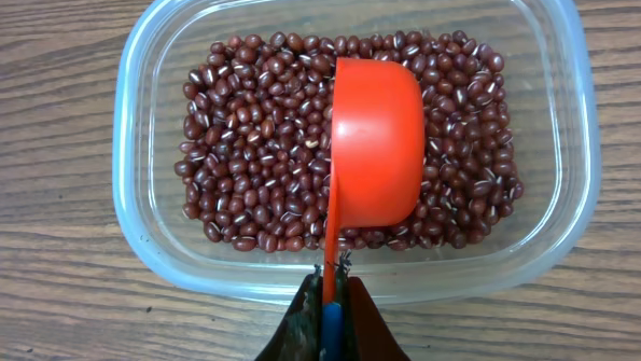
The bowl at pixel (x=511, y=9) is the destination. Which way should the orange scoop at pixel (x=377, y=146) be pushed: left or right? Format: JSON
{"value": "right"}

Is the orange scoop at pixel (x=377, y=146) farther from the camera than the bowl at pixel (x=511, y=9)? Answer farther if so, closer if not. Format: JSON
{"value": "closer"}

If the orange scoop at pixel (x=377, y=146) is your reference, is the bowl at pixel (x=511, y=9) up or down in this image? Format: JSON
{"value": "up"}

